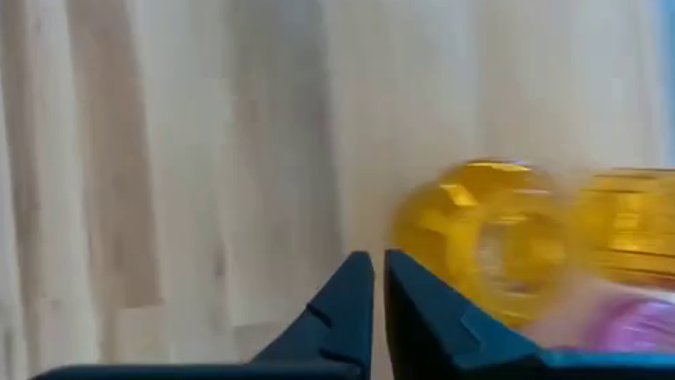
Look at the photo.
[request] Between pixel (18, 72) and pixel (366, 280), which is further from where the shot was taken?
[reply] pixel (18, 72)
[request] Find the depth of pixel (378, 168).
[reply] ~25.8cm
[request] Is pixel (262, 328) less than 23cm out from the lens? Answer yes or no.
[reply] no
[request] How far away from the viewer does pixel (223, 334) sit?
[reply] ~29.2cm
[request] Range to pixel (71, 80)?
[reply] ~28.8cm
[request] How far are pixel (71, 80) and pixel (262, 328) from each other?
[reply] ~20.5cm
